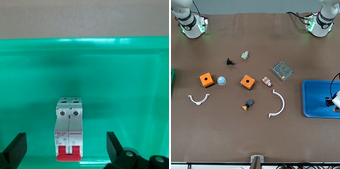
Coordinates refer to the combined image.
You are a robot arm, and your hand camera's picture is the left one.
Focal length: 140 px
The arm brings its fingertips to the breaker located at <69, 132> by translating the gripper 4 mm to the right, 4 mm up and 1 mm back.
